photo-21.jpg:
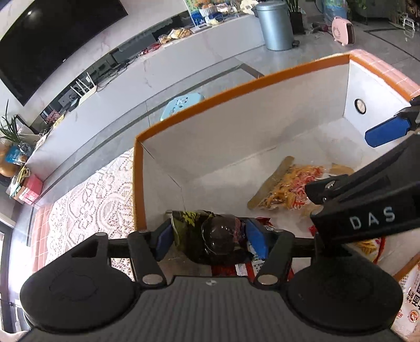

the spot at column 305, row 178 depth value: 192 millimeters
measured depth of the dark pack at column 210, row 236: 147 millimeters
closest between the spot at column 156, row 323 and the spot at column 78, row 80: the spot at column 156, row 323
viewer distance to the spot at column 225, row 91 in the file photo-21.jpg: 194 millimeters
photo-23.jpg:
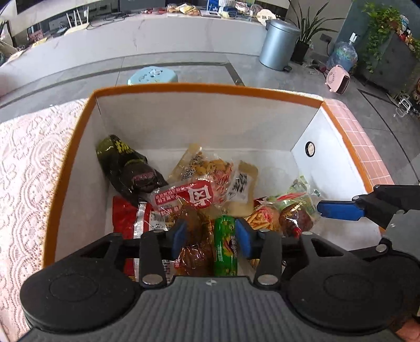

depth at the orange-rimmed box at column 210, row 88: 204 millimeters
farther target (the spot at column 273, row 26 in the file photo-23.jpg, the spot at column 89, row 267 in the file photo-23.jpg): the spot at column 273, row 26 in the file photo-23.jpg
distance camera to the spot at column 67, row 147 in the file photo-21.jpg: 1397 millimeters
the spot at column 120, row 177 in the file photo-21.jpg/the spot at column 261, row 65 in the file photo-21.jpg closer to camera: the spot at column 120, row 177 in the file photo-21.jpg
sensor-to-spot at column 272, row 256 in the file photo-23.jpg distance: 75 millimeters
